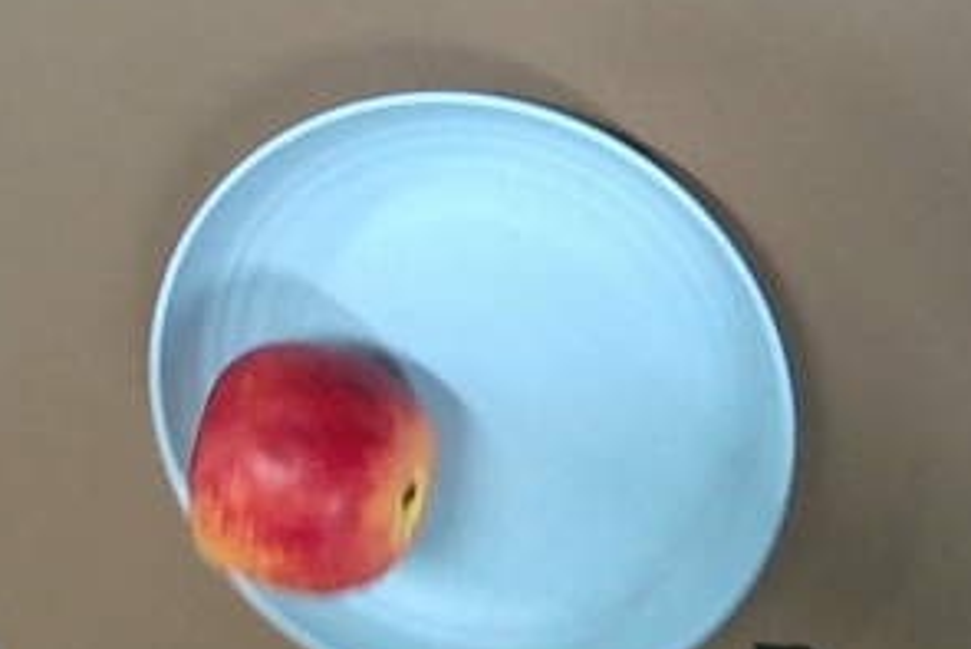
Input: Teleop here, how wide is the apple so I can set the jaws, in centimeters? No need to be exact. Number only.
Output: 7
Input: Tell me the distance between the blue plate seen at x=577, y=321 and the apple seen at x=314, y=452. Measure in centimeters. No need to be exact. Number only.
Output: 9
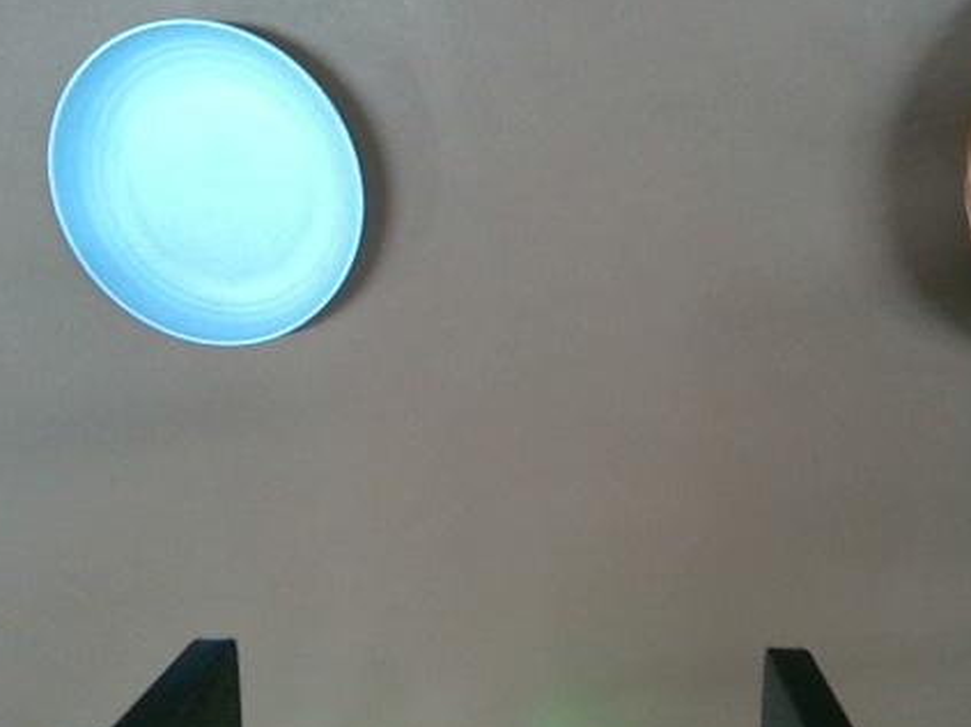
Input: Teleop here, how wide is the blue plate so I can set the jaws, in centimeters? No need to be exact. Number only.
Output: 20
